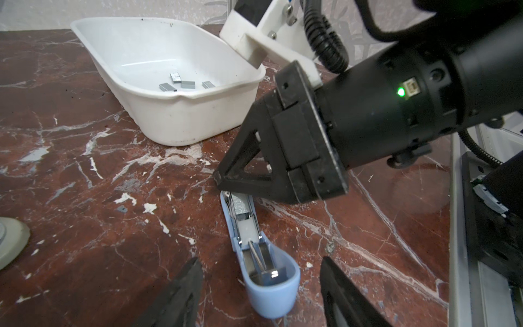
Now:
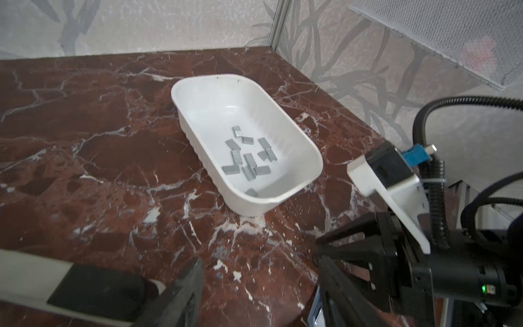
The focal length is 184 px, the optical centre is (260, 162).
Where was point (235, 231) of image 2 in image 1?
[157, 163]
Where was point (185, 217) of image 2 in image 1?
[85, 153]
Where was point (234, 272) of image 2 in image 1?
[146, 204]
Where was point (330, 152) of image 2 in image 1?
hidden
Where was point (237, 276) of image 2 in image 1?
[149, 209]
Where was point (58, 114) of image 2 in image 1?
out of view
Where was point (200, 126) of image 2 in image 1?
[129, 76]
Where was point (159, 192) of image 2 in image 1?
[54, 132]
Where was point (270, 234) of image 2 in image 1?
[208, 163]
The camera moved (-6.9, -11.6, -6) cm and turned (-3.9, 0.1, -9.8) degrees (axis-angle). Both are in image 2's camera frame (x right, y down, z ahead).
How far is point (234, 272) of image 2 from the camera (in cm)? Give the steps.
Match in image 1: (146, 204)
Lens distortion: small, but non-square pixels can throw off triangulation
Depth by eye ≈ 21.7 cm
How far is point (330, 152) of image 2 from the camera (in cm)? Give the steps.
Match in image 1: hidden, so can't triangulate
Depth by eye ≈ 40.6 cm
